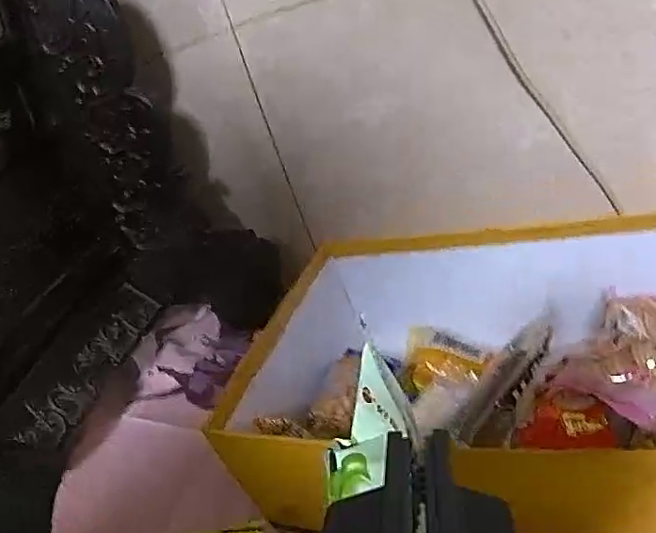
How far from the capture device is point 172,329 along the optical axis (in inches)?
28.40

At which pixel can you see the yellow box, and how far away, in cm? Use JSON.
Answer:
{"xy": [615, 497], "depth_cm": 25.2}

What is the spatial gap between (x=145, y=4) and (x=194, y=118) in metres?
0.148

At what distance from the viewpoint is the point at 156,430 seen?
575 millimetres

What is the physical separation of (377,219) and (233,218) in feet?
0.616

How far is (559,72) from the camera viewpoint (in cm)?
47.4

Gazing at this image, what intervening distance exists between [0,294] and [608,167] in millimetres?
619

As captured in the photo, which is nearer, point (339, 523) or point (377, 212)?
point (339, 523)

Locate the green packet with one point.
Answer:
(365, 441)

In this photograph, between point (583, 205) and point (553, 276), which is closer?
point (553, 276)

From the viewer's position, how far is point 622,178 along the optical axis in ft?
1.661

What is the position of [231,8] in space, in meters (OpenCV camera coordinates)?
(-0.107, -0.265, 0.554)

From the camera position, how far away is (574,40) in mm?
453

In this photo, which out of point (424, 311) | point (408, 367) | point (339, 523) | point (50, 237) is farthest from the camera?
point (50, 237)

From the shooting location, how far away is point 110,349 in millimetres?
609

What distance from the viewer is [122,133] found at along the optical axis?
0.588m

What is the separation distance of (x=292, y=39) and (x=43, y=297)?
0.372 metres

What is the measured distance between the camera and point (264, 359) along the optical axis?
42.7 centimetres

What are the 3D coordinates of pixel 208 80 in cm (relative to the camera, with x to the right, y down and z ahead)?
(-13.7, -20.5, 61.2)
